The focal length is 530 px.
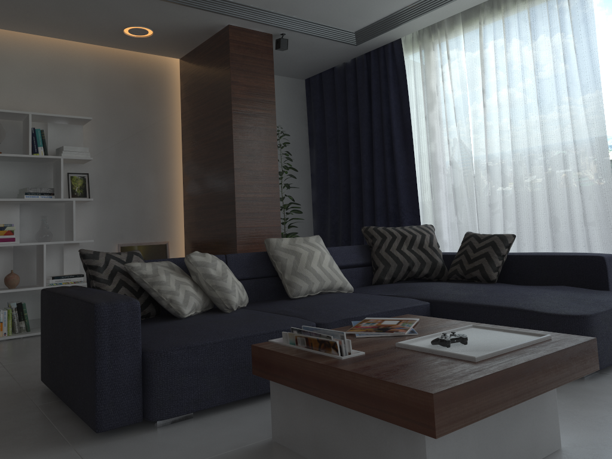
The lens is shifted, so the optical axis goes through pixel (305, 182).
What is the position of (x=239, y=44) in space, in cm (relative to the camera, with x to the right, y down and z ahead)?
(-58, -121, 464)

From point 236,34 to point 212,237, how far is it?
1811mm

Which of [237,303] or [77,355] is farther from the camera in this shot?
[237,303]

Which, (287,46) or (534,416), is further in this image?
(287,46)

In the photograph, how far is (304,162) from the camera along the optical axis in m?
6.25

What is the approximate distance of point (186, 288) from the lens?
8.90 ft

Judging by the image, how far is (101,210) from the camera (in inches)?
194

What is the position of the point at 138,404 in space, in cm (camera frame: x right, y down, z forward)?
(-64, 85, 201)

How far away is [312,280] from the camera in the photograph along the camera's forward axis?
129 inches

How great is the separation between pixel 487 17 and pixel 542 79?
797 mm

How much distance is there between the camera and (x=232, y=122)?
4.51 metres

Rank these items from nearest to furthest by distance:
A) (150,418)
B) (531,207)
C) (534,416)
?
(534,416), (150,418), (531,207)

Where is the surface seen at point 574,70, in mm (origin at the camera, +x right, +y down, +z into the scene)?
(1983, -830, 3905)

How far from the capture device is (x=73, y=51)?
16.1 feet

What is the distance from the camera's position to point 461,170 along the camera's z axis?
4705 mm

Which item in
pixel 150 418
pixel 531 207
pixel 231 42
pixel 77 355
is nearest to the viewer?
pixel 150 418

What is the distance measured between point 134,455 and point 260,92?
3407 mm

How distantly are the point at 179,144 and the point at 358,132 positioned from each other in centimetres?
190

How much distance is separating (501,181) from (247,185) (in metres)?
2.12

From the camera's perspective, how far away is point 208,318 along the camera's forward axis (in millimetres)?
2560

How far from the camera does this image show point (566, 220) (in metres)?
3.95

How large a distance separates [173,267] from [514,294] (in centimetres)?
188

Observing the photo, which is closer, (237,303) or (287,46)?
(237,303)
